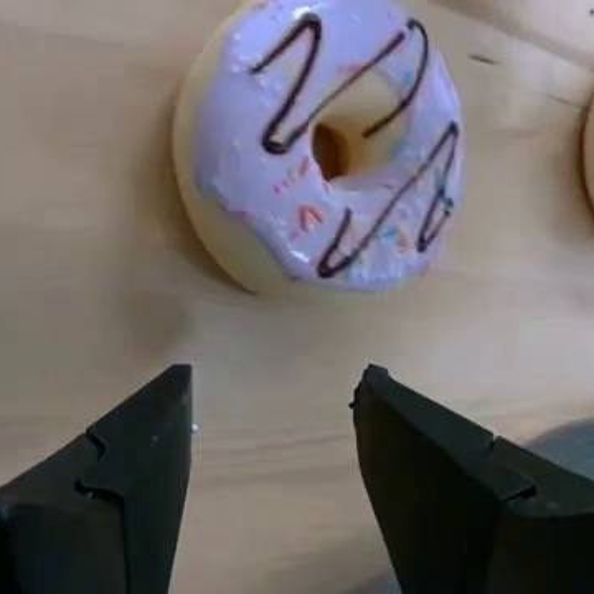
**I'm trying to aim at the purple-iced donut @ (x=327, y=139) — tell me the sideways and up/down shift.**
Right by 16 mm, up by 47 mm.

**How far must I push the gripper forward so the fingertips line up with the purple-iced donut @ (x=327, y=139)?**
About 59 mm.

